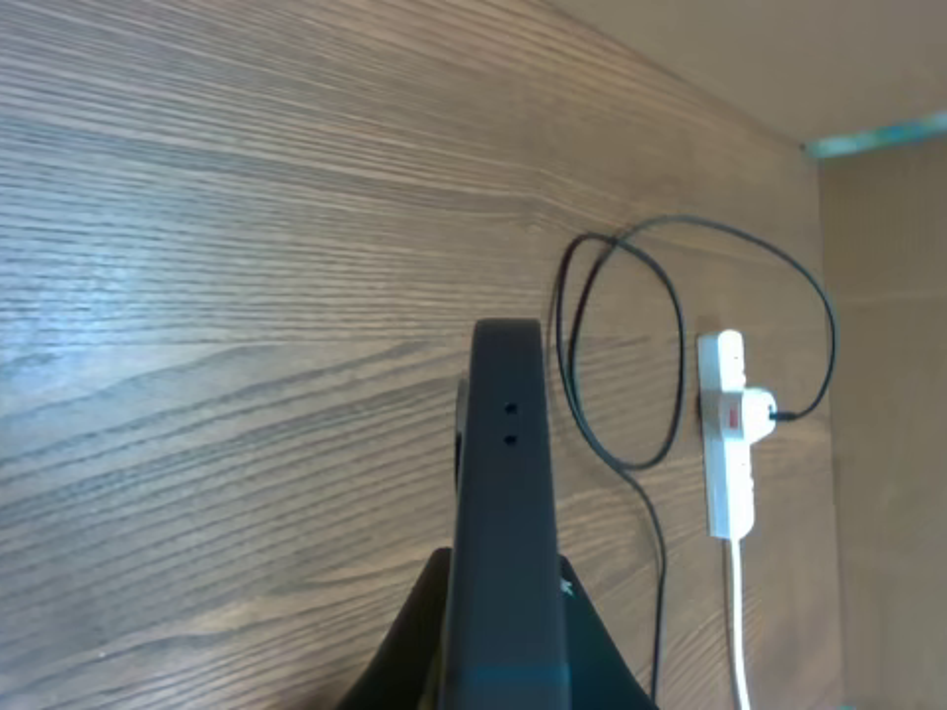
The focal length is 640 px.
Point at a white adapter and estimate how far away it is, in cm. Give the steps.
Position in the image: (738, 405)
Endpoints: (733, 331), (744, 534)
Size in the image = √((744 - 733)² + (534 - 331)²) = 203 px
Actual size ≈ 20.7 cm
Distance = focal length × actual size / size in the image = 640 × 20.7 / 203 = 65.3 cm
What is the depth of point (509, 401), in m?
0.10
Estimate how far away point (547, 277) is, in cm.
47.5
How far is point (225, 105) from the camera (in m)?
0.30
